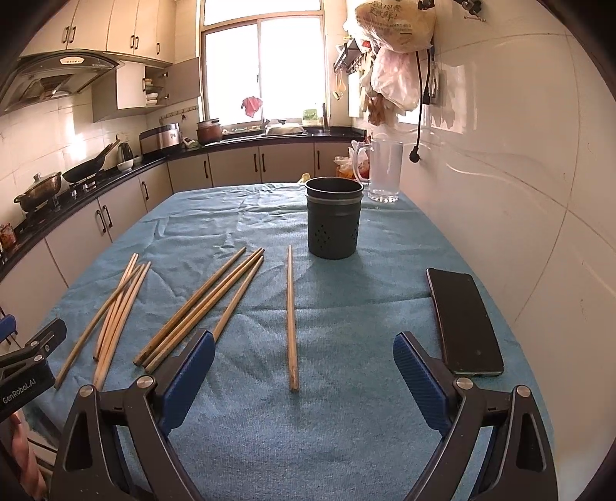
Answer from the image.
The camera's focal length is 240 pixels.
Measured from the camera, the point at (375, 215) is 0.466 m away.
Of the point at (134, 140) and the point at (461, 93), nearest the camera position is the point at (461, 93).
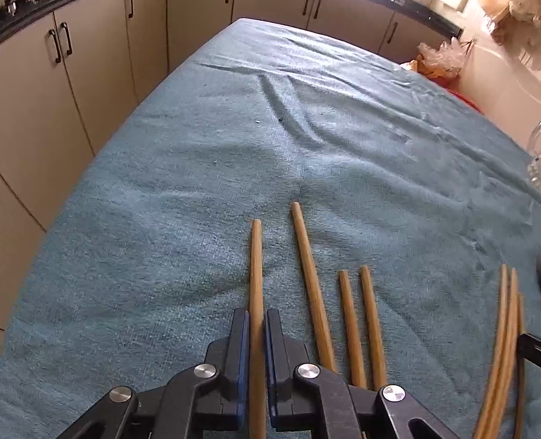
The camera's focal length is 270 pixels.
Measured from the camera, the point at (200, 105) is 0.206 m away.
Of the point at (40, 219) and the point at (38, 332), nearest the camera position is the point at (38, 332).
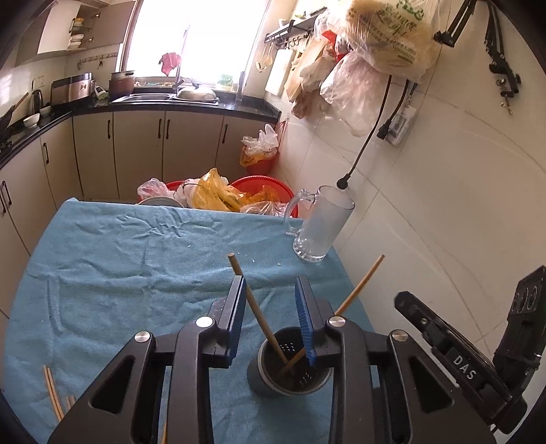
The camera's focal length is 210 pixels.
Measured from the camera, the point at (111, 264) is 0.289 m away.
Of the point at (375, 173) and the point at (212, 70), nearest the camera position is the point at (375, 173).
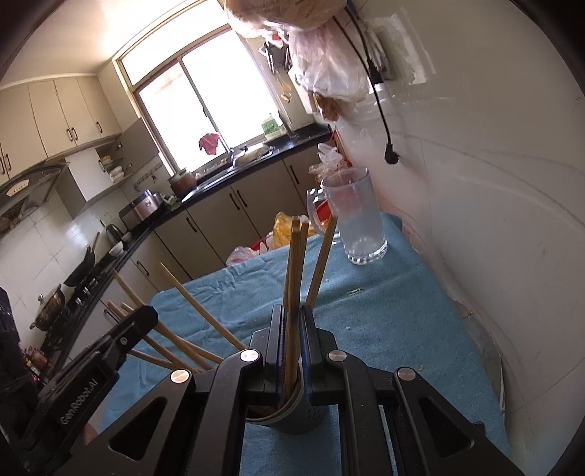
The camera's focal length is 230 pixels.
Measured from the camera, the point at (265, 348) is 0.084 m away.
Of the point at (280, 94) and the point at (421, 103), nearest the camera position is the point at (421, 103).
